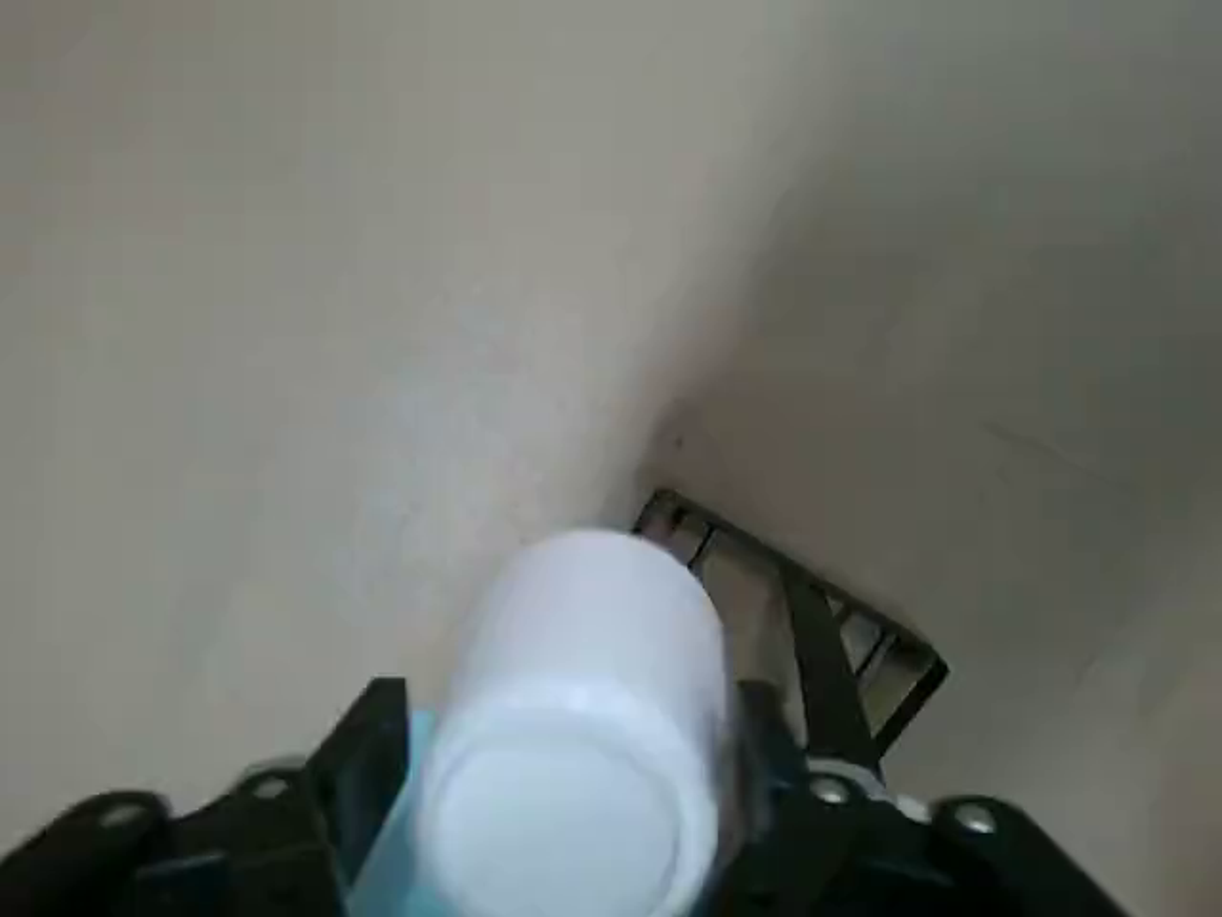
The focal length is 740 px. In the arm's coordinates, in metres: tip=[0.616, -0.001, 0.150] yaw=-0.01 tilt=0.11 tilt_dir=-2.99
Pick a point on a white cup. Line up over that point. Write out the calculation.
White cup: at (575, 734)
Spot straight below the gripper: (575, 709)
Gap right in the image ≈ 0.006 m
Gap up in the image ≈ 0.011 m (measured in the arm's xy plane; from this camera angle, the point appears below the landing spot)
Image right, in the arm's axes = (cos(yaw), sin(yaw)) = (cos(-0.01), sin(-0.01)) = (1.000, -0.010)
Image up, in the arm's axes = (-sin(yaw), cos(yaw)) = (0.010, 1.000)
Move = gap right × image right + gap up × image up = 0.006 × (1.000, -0.010) + 0.011 × (0.010, 1.000) = (0.006, 0.011) m
Target = tip + move = (0.616, -0.001) + (0.006, 0.011) = (0.622, 0.010) m
Length of the move = √(0.006² + 0.011²) = 0.013 m
Lined up already (within 0.02 m)? 0.013 < 0.02, so yes
